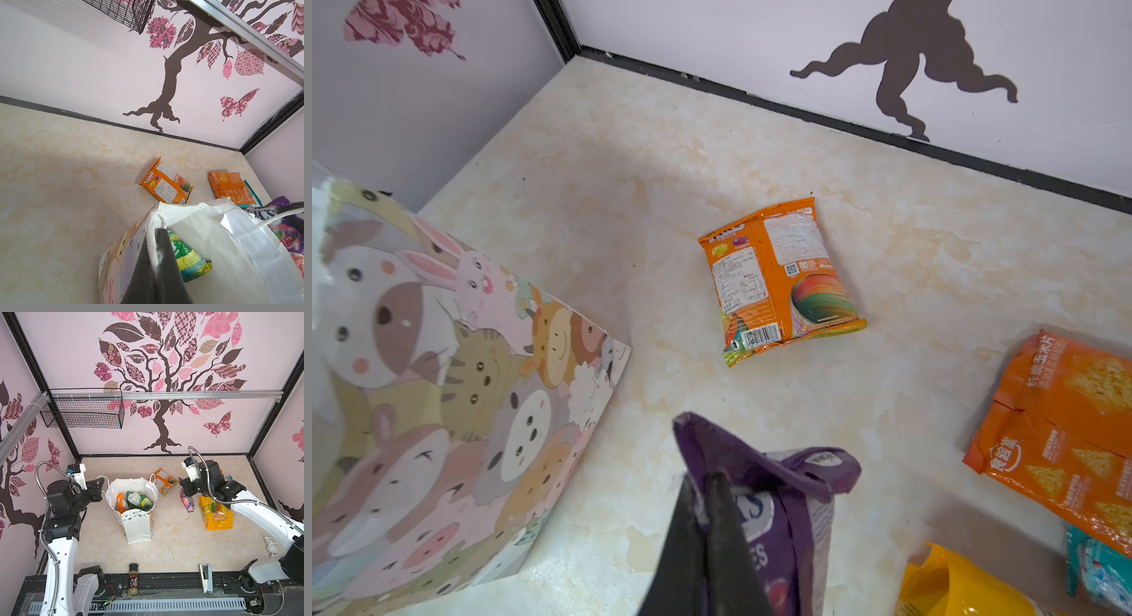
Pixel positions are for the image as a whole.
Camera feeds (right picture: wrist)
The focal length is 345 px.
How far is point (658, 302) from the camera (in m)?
0.390
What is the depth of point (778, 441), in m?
0.304
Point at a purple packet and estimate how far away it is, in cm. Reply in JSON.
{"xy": [780, 512], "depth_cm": 9.2}
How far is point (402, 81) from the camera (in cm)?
51.1
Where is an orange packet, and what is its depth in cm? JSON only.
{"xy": [780, 283], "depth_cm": 32.9}
